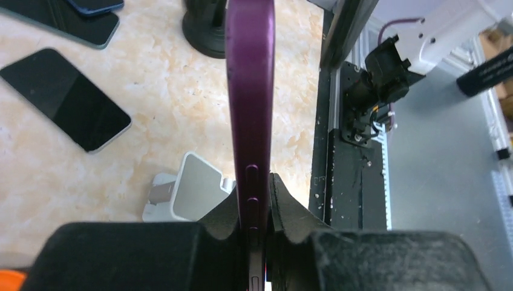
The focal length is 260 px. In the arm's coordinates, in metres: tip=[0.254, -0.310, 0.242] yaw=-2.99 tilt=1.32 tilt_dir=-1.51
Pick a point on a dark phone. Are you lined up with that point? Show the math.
Dark phone: pixel (43, 77)
Going straight down, the gripper lands at: (203, 228)
Offset right in the picture ≈ -0.220 m
Offset up in the picture ≈ 0.169 m
Picture right, in the arm's axes = (cos(yaw), sin(yaw)) = (cos(-2.99), sin(-2.99)) = (-0.989, -0.151)
Picture up, in the arm's axes = (-sin(yaw), cos(yaw)) = (0.151, -0.989)
Move = offset right * picture right + offset up * picture up = -0.220 * (-0.989, -0.151) + 0.169 * (0.151, -0.989) = (0.243, -0.134) m
Goal = tip + move = (0.254, -0.310) + (0.243, -0.134) = (0.497, -0.444) m
Length of the move = sqrt(0.243^2 + (-0.134)^2) = 0.277 m
Lined up (within 0.02 m)? 0.277 >= 0.02, so no
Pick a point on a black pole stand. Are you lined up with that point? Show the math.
Black pole stand: pixel (202, 26)
Going straight down, the gripper lands at: (203, 228)
Offset right in the picture ≈ -0.037 m
Offset up in the picture ≈ 0.323 m
Picture right, in the arm's axes = (cos(yaw), sin(yaw)) = (cos(-2.99), sin(-2.99)) = (-0.989, -0.151)
Picture up, in the arm's axes = (-sin(yaw), cos(yaw)) = (0.151, -0.989)
Move = offset right * picture right + offset up * picture up = -0.037 * (-0.989, -0.151) + 0.323 * (0.151, -0.989) = (0.085, -0.314) m
Goal = tip + move = (0.254, -0.310) + (0.085, -0.314) = (0.339, -0.624) m
Length of the move = sqrt(0.085^2 + (-0.314)^2) = 0.325 m
Lined up (within 0.02 m)? 0.325 >= 0.02, so no
